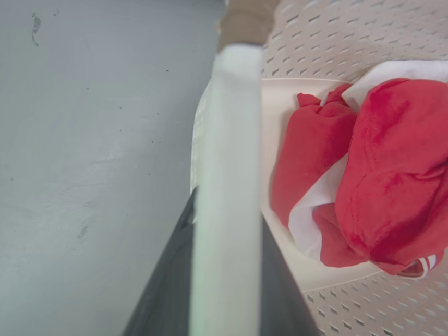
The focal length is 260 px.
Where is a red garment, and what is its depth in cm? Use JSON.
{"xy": [435, 148], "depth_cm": 16.8}
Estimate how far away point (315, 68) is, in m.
0.218
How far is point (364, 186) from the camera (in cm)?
18.4
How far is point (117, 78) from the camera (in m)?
0.235
